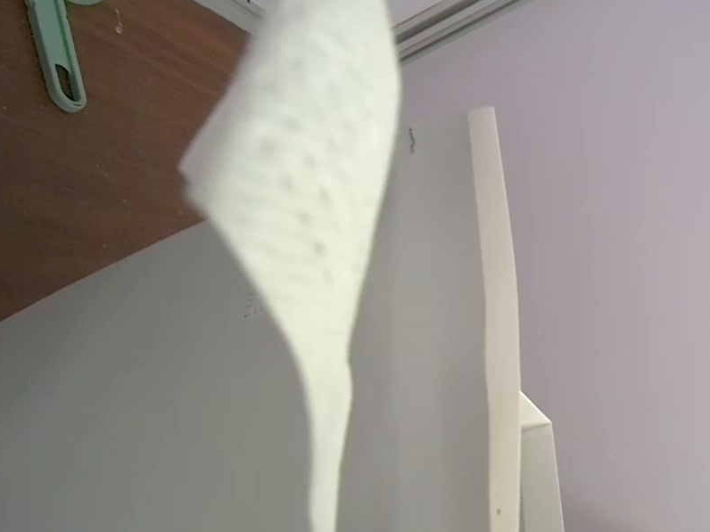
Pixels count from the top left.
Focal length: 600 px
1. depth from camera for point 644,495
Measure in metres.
0.583 m
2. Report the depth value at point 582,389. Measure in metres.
0.640 m
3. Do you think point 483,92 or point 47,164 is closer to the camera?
Point 47,164
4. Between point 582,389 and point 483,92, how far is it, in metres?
0.359 m
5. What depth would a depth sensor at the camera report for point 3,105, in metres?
0.437 m
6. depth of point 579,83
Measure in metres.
0.687 m
